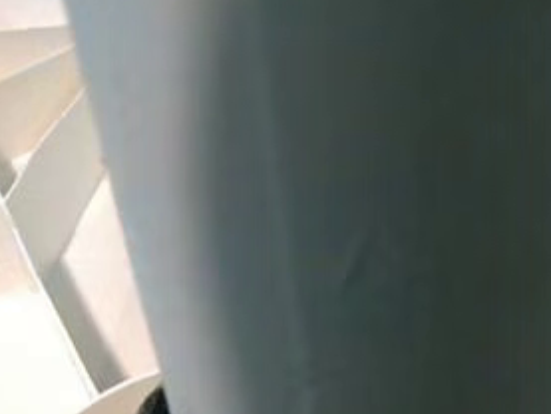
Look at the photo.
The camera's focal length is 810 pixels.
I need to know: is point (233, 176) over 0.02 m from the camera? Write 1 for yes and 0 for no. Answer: 1
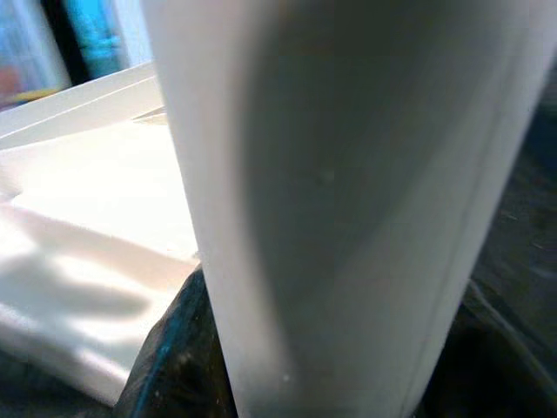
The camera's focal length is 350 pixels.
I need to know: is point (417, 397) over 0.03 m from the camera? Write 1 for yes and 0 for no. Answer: 1
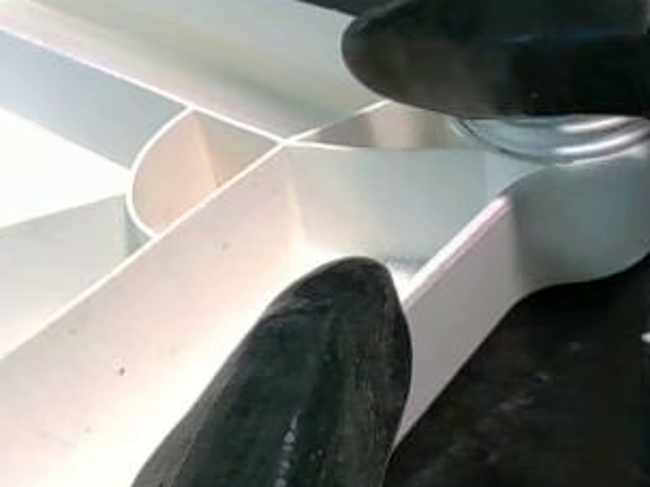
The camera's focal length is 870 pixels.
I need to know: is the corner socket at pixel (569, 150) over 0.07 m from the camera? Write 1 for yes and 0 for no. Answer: 1
